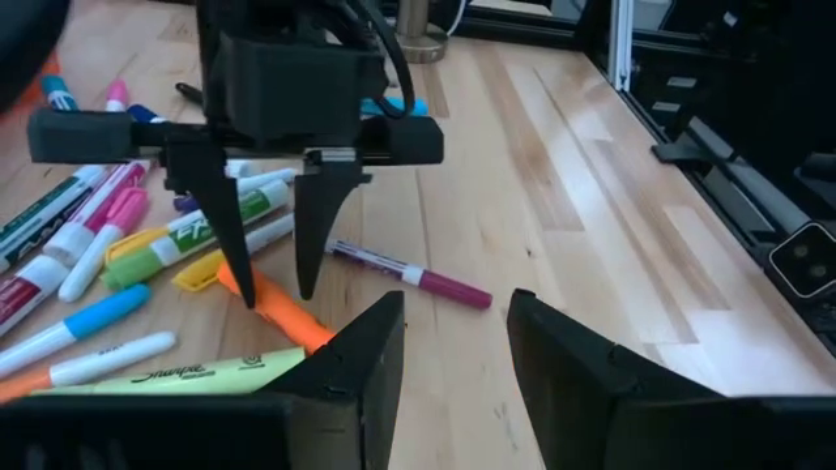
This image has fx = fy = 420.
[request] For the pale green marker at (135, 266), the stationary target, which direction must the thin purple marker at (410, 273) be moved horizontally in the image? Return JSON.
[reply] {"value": "left"}
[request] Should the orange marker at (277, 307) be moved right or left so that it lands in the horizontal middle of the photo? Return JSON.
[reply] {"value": "right"}
